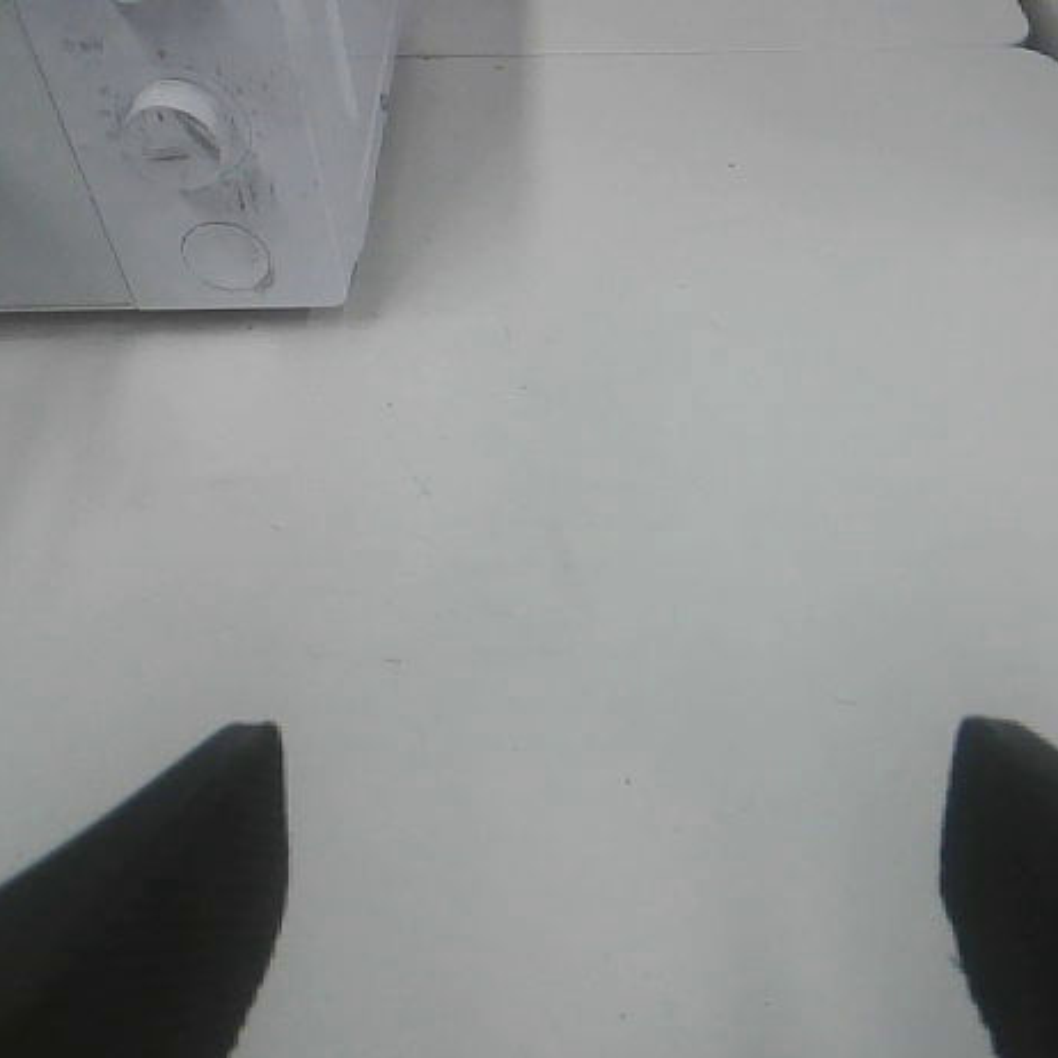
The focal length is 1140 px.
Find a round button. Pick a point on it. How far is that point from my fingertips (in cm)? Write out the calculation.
Where the fingertips would meet: at (619, 803), depth ~ 12.0 cm
Round button: at (230, 257), depth ~ 49.1 cm
Ahead = object depth - fingertip depth = 49.1 - 12.0 = 37.1 cm
Right of the fingertips ~ -16.6 cm
Down from the fingertips ~ -13.7 cm
Distance = sqrt(ahead**2 + right**2 + down**2) = sqrt(37.1**2 + (-16.6)**2 + (-13.7)**2) = 42.9 cm
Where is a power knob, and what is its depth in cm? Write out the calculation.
Position in the image: (184, 136)
Edges: (141, 164), (224, 100)
Size in pixels = sqrt((224 - 141)**2 + (164 - 100)**2) = 105 px
Real size ~ 4.0 cm
Distance = focal length * real size / size in pixels = 1140 * 4.0 / 105 = 43.4 cm
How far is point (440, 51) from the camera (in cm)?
68.8
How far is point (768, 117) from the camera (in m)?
0.65
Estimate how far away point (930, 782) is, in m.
0.39
